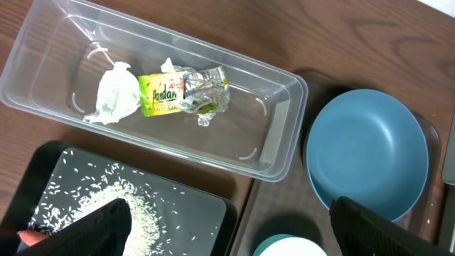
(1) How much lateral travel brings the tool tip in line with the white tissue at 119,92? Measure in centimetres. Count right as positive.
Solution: -14.5
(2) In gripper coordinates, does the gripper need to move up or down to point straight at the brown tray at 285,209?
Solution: down
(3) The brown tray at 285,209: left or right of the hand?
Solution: right
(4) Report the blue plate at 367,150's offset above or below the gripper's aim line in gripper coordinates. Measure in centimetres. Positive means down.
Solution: 13.4
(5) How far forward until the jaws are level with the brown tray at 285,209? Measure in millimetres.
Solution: 200
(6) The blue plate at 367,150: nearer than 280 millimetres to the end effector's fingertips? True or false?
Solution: false
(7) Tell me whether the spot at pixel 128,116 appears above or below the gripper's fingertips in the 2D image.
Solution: above
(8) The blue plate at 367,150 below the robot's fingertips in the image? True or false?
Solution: false
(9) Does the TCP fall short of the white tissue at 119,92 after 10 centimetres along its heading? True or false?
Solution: true
